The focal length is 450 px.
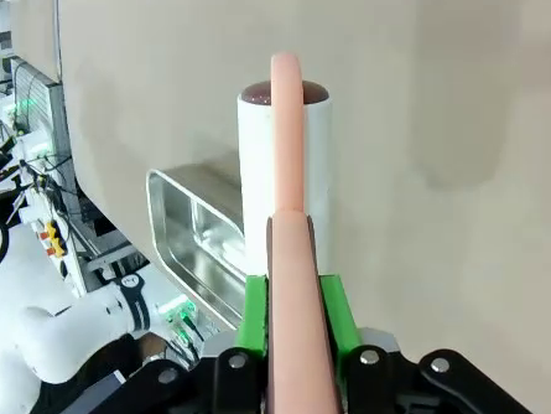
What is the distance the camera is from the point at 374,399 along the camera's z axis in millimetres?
92

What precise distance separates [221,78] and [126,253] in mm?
1912

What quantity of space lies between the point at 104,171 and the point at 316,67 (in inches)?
21.89

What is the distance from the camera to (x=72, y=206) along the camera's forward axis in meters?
1.856

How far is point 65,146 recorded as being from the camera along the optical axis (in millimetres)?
1715

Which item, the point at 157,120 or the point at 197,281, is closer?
the point at 197,281

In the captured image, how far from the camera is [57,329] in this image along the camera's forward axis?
76.5cm

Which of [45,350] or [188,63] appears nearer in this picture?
[188,63]

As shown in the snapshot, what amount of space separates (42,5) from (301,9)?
5.427ft

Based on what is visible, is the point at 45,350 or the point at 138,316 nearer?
the point at 45,350

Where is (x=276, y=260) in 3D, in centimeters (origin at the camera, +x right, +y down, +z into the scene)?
(0.0, 1.8, 14.6)

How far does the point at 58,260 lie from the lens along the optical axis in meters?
2.022

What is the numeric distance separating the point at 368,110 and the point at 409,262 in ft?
0.375

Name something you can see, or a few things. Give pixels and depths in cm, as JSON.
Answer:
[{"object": "roller", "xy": [258, 171], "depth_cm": 18.7}, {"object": "table", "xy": [490, 72], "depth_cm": 22.8}]

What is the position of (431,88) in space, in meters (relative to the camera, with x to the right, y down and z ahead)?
(0.097, -0.074, 0.261)

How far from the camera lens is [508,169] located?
0.782 ft

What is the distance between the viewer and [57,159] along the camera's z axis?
5.582 feet

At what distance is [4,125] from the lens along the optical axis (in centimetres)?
216.7
